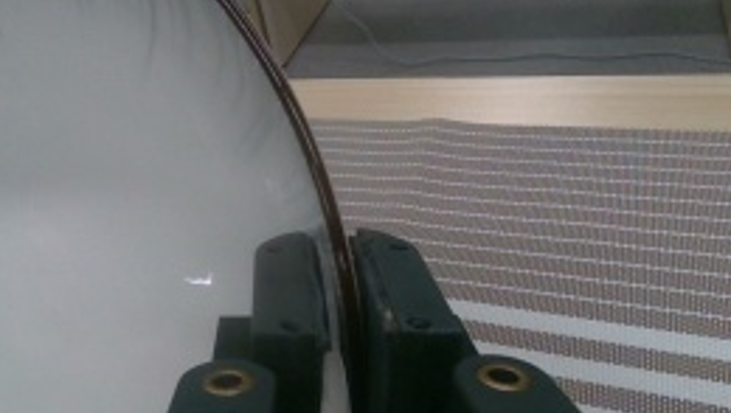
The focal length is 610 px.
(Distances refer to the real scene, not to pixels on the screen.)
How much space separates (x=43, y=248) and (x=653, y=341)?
256 millimetres

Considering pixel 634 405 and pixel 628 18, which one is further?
pixel 628 18

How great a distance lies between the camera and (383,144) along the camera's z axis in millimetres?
425

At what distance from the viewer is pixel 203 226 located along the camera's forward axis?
0.132m

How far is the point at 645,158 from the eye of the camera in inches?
15.04

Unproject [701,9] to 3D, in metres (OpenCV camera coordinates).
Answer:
(0.874, -0.517, 1.783)

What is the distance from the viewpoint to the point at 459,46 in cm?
182.4

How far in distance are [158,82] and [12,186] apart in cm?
6.4

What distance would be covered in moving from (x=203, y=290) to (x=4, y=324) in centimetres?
6.8

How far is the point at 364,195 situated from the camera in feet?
1.268

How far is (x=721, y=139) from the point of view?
1.269 feet

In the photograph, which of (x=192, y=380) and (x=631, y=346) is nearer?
(x=192, y=380)

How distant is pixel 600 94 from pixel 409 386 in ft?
1.326

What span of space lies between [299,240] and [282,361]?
0.033m

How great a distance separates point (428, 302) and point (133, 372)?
0.102 meters

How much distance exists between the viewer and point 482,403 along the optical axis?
0.065 metres

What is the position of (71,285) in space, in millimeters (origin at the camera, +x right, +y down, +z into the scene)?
(-79, 21, 154)

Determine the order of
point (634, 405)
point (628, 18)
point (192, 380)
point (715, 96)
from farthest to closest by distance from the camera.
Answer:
point (628, 18) → point (715, 96) → point (634, 405) → point (192, 380)

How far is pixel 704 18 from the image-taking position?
5.737 feet

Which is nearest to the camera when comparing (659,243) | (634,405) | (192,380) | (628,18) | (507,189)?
(192,380)

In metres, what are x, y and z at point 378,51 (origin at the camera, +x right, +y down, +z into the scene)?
(0.030, -0.461, 1.878)

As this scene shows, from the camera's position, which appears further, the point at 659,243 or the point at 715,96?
the point at 715,96

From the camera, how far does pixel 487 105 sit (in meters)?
0.447
